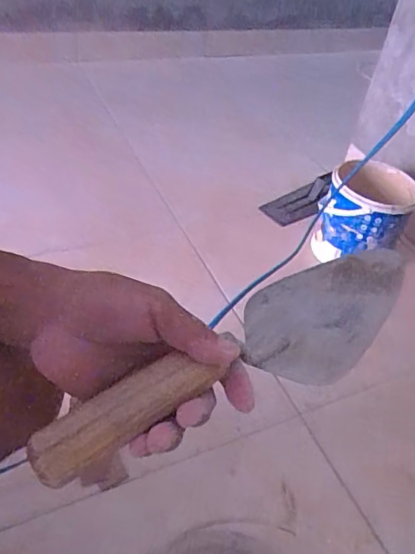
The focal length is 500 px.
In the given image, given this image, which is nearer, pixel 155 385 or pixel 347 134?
pixel 155 385

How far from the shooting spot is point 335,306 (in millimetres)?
361

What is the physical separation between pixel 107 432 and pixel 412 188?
0.914 m

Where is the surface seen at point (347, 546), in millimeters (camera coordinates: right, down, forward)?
(180, 346, 651)

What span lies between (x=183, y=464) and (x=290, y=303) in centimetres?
42.0

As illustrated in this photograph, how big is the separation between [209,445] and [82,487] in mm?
180

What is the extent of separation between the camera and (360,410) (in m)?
0.797

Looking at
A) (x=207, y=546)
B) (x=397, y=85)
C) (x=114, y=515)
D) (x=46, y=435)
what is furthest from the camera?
(x=397, y=85)

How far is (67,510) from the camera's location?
661 mm

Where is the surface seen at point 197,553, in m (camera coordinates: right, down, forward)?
(-0.010, 0.279, 0.515)

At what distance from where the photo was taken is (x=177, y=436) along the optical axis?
0.288m

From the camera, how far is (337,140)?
4.696ft

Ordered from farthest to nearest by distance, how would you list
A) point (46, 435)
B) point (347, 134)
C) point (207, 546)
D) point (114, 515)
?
point (347, 134) → point (114, 515) → point (207, 546) → point (46, 435)

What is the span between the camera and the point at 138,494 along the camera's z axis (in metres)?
0.677

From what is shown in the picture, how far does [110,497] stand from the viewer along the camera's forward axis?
673 mm

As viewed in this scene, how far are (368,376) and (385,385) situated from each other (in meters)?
0.033

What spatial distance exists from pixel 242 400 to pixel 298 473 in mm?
466

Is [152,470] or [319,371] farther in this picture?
[152,470]

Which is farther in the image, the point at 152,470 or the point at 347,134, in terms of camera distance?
the point at 347,134

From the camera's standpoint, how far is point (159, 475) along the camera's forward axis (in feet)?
2.277

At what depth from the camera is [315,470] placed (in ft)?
2.354

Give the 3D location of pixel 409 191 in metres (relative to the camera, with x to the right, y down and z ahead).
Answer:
(0.423, -0.179, 1.020)

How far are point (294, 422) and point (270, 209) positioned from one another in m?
0.541
